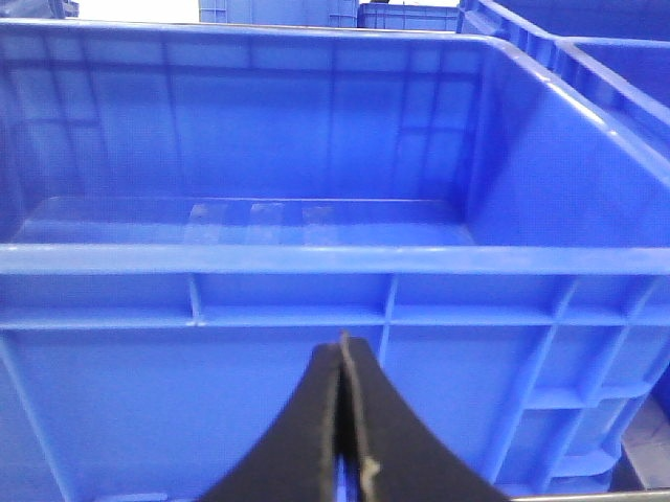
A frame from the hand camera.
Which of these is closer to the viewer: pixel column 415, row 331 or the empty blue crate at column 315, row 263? the empty blue crate at column 315, row 263
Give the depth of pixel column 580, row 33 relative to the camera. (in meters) approximately 0.690 m
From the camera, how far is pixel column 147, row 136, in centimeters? approximately 44.9 cm
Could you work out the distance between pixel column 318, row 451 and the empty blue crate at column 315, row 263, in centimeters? approximately 9.7 cm
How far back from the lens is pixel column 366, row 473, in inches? approximately 2.7 in
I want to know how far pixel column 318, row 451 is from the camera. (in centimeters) approximately 7.3 cm
